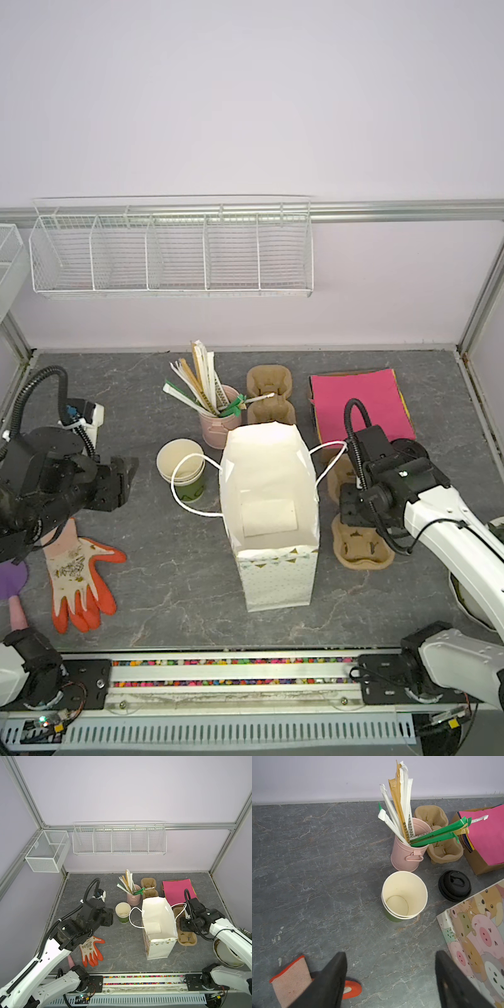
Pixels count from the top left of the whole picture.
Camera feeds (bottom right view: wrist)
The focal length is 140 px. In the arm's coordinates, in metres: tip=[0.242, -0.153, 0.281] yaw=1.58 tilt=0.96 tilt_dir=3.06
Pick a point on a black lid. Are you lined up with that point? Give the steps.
Black lid: at (454, 885)
Where the gripper would land if lowered straight down: (373, 960)
Error right in the image ≈ 0.217 m
Error up in the image ≈ 0.171 m
Image right, in the arm's axes = (cos(yaw), sin(yaw)) = (cos(1.58), sin(1.58)) = (-0.009, 1.000)
Image up, in the arm's axes = (-sin(yaw), cos(yaw)) = (-1.000, -0.009)
Move = error right * image right + error up * image up = 0.217 * (-0.009, 1.000) + 0.171 * (-1.000, -0.009) = (-0.173, 0.215) m
Target = tip + move = (0.242, -0.153) + (-0.173, 0.215) = (0.069, 0.062) m
Length of the move = sqrt((-0.173)^2 + 0.215^2) = 0.276 m
Lined up (within 0.02 m)? 0.276 >= 0.02, so no
